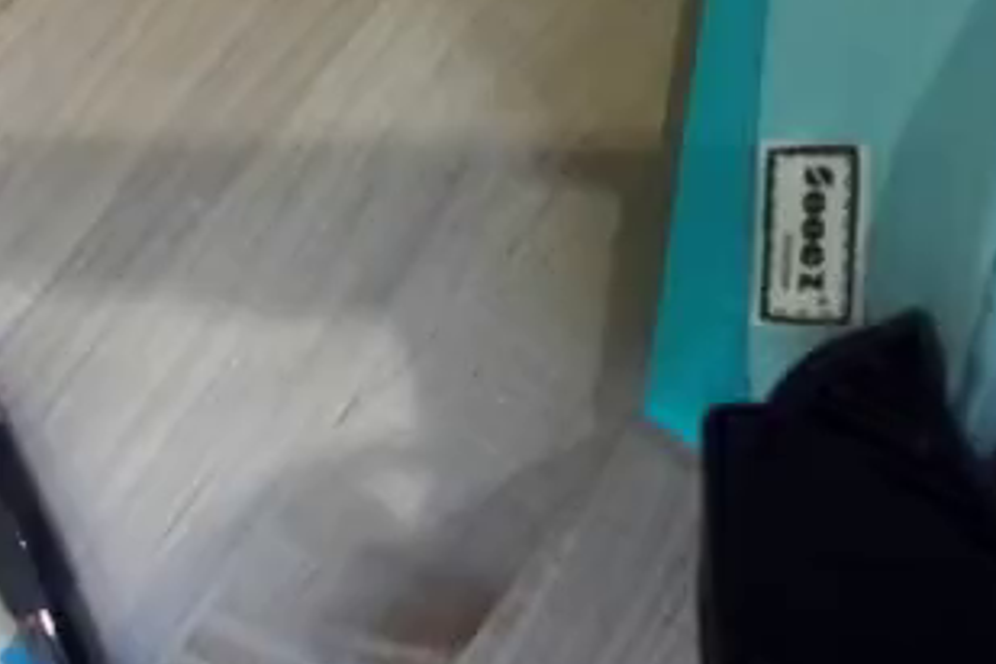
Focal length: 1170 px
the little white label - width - 0.018 m
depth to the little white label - 0.205 m
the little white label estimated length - 0.031 m
